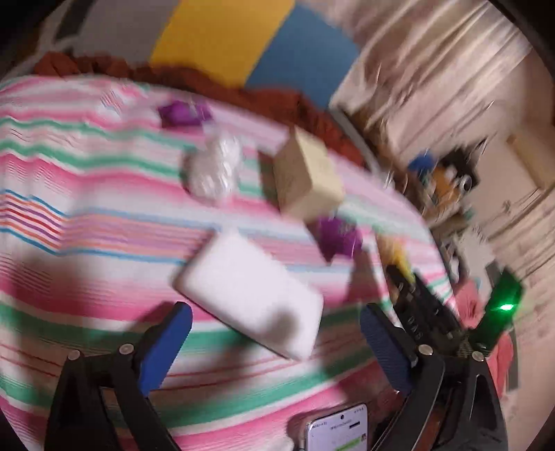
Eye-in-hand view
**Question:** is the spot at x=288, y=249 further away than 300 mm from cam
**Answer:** nope

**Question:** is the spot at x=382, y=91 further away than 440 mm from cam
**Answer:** yep

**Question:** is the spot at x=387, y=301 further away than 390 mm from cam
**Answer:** nope

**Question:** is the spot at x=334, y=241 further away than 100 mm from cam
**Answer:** yep

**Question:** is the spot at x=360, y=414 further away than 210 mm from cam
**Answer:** nope

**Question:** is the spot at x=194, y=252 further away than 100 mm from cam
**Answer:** yep

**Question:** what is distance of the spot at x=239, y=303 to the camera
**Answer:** Somewhere near 122 mm.

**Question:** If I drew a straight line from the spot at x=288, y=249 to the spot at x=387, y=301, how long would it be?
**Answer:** Close to 163 mm.

